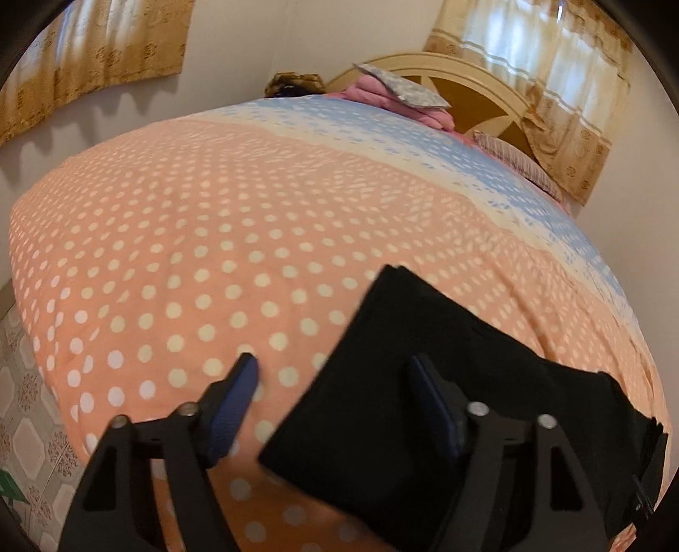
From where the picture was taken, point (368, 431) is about 10.4cm away.
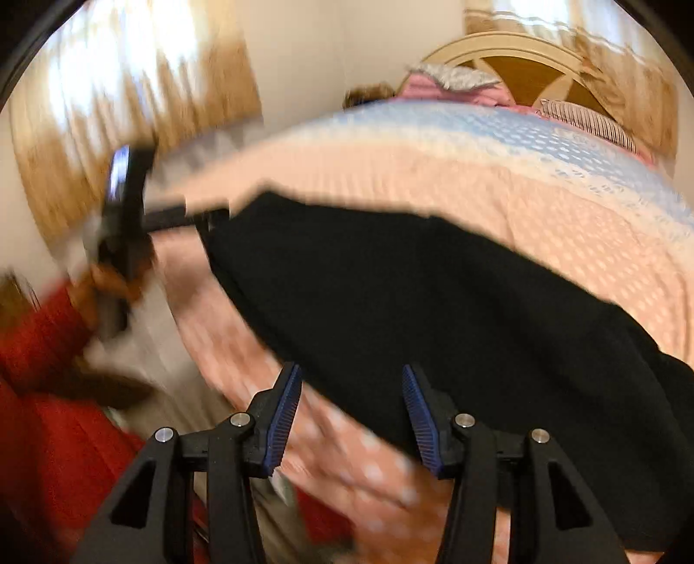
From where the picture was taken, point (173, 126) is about 100.0cm away.
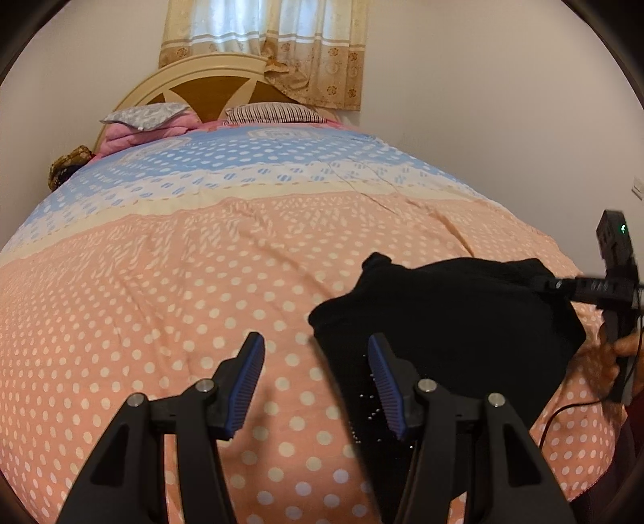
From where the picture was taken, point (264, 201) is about 36.4cm away.
